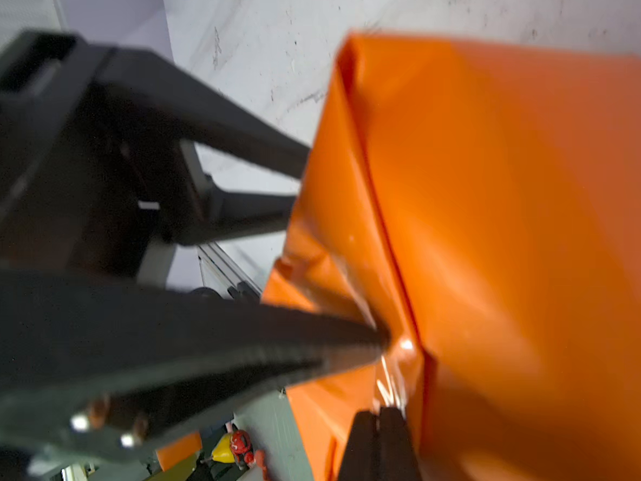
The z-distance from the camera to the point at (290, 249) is 11.9 cm.
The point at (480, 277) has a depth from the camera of 6.2 cm.
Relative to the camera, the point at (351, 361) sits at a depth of 9.3 cm.
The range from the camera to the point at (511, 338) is 6.2 cm.
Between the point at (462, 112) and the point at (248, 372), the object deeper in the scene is the point at (248, 372).
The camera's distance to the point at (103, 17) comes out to 55.9 cm.
